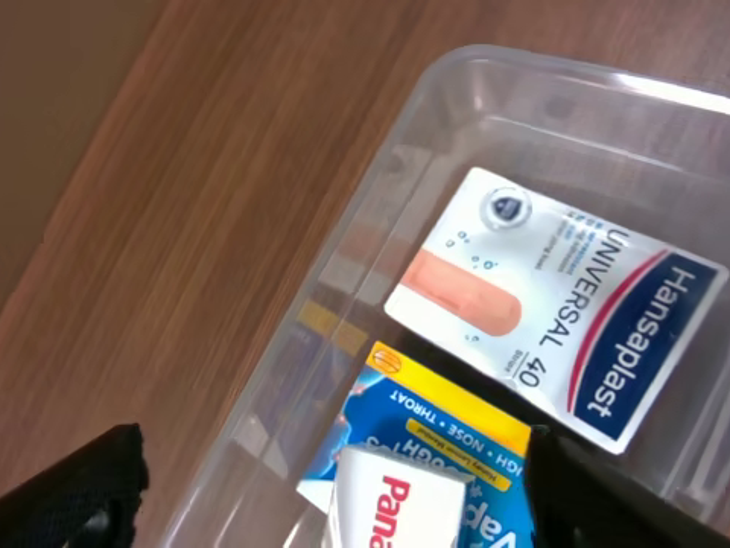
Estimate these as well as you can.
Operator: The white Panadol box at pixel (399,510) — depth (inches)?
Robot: Depth: 7.3 inches.
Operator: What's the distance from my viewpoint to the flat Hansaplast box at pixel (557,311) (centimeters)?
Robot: Approximately 19.4 centimeters.
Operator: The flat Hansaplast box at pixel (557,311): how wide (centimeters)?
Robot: That'd be about 10.6 centimeters.
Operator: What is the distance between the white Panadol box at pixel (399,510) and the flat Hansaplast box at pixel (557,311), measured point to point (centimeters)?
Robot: Close to 9.8 centimeters.
